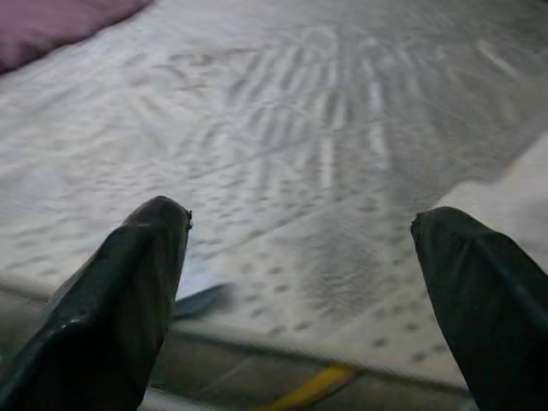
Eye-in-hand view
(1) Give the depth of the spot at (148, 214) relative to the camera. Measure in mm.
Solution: 82 mm
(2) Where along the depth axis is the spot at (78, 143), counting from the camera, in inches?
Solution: 15 in
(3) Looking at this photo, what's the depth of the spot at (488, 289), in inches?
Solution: 3 in
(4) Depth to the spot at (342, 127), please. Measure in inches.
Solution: 18 in
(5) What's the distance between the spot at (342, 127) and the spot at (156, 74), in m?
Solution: 0.30 m
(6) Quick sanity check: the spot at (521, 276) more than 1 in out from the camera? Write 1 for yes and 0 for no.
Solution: 1
